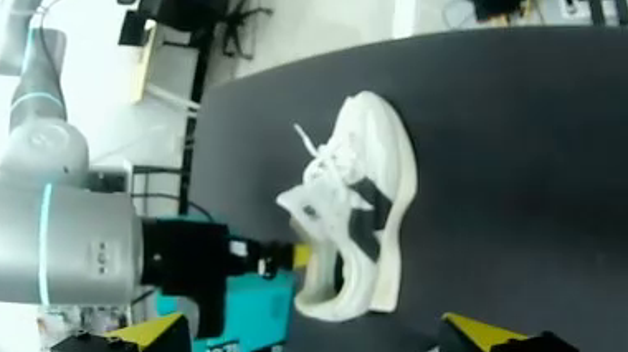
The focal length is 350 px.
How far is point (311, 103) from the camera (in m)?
0.59
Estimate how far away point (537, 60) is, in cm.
29.3
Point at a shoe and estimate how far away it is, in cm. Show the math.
Location: (357, 187)
Endpoints: (325, 320), (364, 93)
Size in pixels = √((364 - 325)² + (320 - 93)²) = 230 px
Actual size ≈ 27.9 cm
Distance = focal length · actual size / size in pixels = 350 · 27.9 / 230 = 42.5 cm
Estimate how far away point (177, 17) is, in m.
2.03
